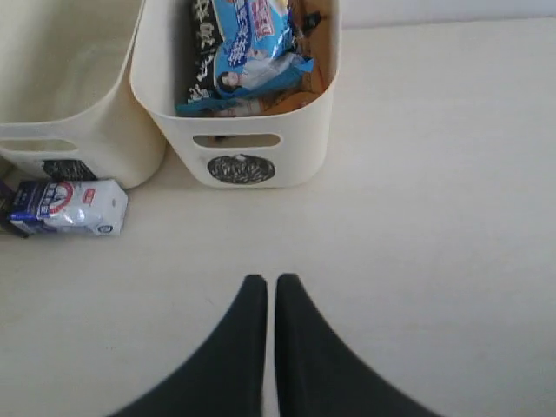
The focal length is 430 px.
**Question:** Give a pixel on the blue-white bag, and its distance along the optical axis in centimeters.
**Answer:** (256, 44), 41.1 cm

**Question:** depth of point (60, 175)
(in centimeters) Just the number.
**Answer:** 44.9

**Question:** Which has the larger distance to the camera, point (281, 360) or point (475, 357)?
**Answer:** point (475, 357)

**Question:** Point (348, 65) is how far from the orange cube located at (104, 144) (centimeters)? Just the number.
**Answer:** not in the image

